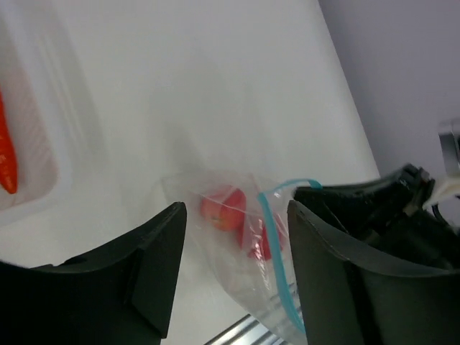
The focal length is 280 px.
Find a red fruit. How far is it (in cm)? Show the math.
Location: (223, 208)
Edges: (200, 208), (245, 208)
Size in pixels = 245 - 200 = 45 px
True size ≈ 7.2 cm
Depth = focal length · true size / size in pixels = 280 · 7.2 / 45 = 44.8 cm
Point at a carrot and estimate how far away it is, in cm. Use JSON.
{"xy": [8, 163], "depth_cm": 32.2}
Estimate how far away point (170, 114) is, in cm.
45.1
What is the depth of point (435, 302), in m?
0.043
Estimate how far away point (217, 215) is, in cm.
45.6
